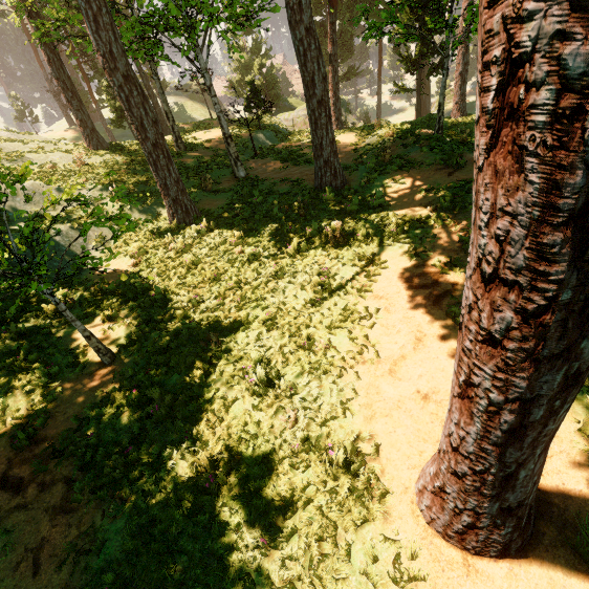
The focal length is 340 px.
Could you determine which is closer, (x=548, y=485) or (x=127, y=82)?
(x=548, y=485)

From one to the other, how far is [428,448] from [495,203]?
477cm

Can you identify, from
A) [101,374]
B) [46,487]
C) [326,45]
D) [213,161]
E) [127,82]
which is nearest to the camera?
[46,487]

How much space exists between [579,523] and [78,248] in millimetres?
16086

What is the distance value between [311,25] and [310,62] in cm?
101

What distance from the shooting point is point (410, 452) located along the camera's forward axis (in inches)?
212

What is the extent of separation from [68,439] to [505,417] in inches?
314

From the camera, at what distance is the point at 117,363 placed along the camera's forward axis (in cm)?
865

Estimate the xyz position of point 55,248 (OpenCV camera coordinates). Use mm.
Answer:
(-9042, -1736, 12844)

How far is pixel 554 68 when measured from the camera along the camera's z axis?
1.21 m

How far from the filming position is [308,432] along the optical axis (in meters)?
5.93

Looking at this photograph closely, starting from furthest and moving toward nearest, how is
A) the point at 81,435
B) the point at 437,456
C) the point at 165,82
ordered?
the point at 165,82 → the point at 81,435 → the point at 437,456

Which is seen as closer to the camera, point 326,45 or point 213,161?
point 213,161

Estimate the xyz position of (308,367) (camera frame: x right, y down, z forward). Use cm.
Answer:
(31, 155, 717)

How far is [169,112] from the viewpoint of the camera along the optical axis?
20.7 m

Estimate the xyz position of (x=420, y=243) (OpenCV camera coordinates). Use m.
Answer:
(3.69, -1.49, 9.69)

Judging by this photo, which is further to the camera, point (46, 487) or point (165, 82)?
point (165, 82)

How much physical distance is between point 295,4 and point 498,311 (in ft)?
41.3

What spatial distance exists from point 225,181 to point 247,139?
284 inches

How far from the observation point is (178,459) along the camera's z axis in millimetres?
6226

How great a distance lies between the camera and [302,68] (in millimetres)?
11556

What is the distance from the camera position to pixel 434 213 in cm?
1072

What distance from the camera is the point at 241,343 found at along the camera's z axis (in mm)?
8251
